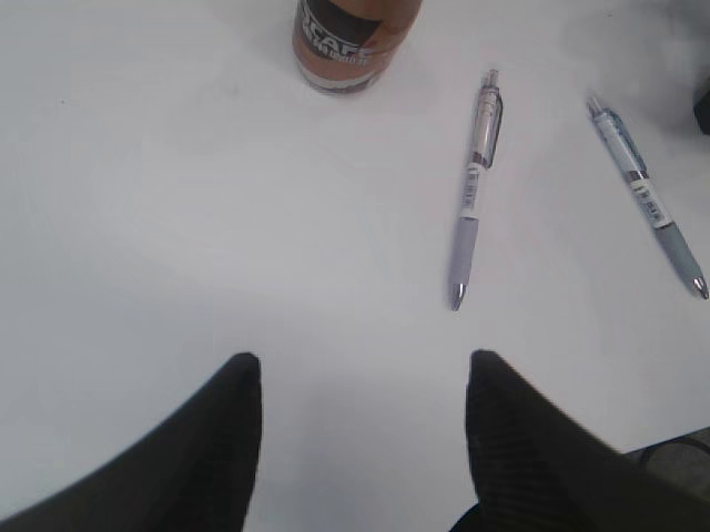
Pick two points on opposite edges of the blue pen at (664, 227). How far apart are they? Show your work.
Actual size ≈ 14.0 cm
Edges: (594, 98), (703, 298)
Size in pixels = sqrt((703 - 594)^2 + (298 - 98)^2) = 228 px
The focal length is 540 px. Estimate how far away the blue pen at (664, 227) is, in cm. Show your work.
Depth = focal length * actual size / size in pixels = 540 * 14.0 / 228 = 33.2 cm
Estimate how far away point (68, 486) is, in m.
0.262
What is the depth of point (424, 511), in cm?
29.6
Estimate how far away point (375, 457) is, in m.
0.293
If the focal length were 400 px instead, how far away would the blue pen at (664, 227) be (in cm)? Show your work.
Depth = focal length * actual size / size in pixels = 400 * 14.0 / 228 = 24.6 cm
